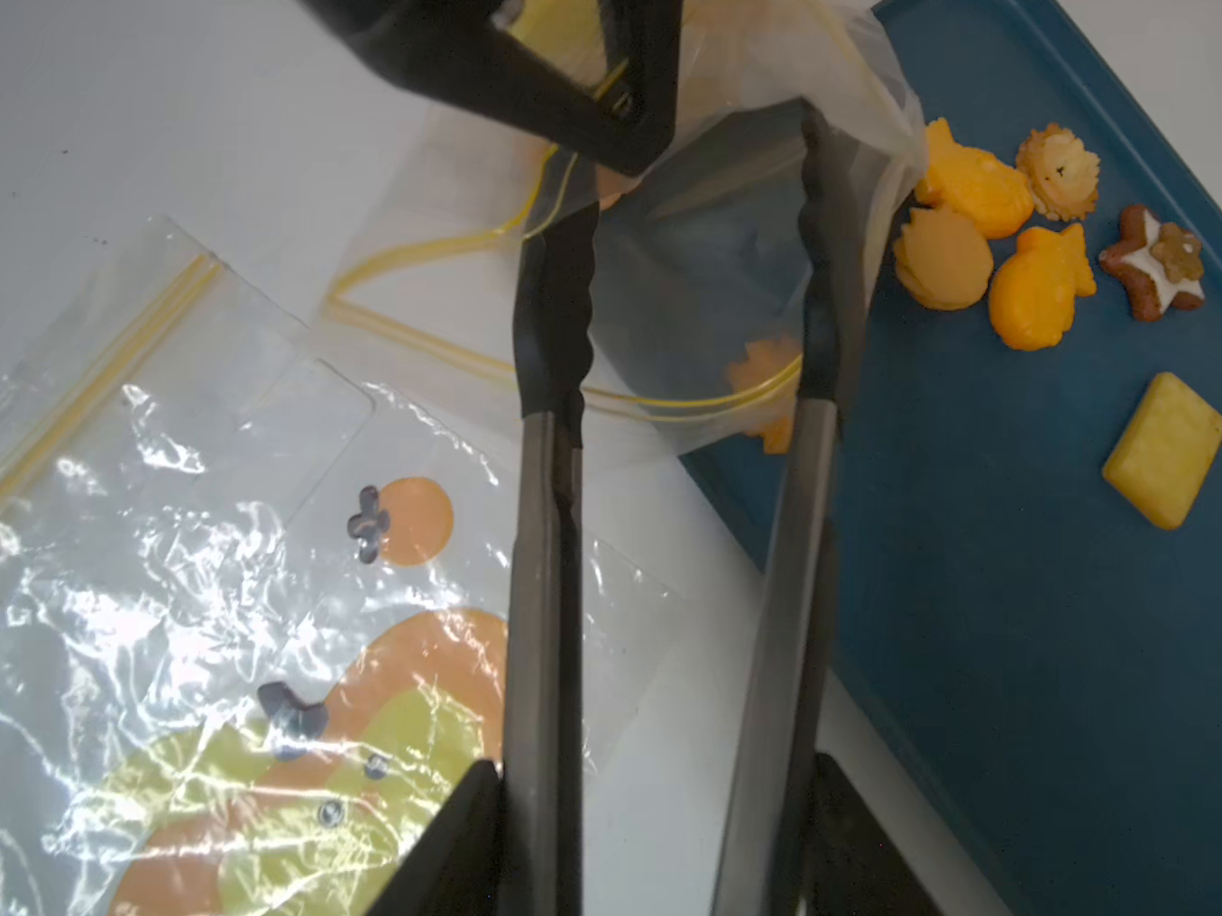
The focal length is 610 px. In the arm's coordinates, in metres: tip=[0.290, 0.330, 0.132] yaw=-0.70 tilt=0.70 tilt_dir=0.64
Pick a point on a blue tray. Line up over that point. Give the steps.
Blue tray: at (1171, 717)
Going straight down, the gripper lands at: (579, 683)
Error right in the image ≈ 0.239 m
Error up in the image ≈ -0.017 m
Image right, in the arm's axes = (cos(yaw), sin(yaw)) = (cos(-0.70), sin(-0.70)) = (0.765, -0.644)
Image up, in the arm's axes = (-sin(yaw), cos(yaw)) = (0.644, 0.765)
Move = error right · image right + error up · image up = 0.239 · (0.765, -0.644) + (-0.017) · (0.644, 0.765) = (0.172, -0.167) m
Target = tip + move = (0.290, 0.330) + (0.172, -0.167) = (0.462, 0.163) m
Length of the move = √(0.172² + (-0.167)²) = 0.240 m
Lined up already (within 0.02 m)? 0.240 ≥ 0.02, so no
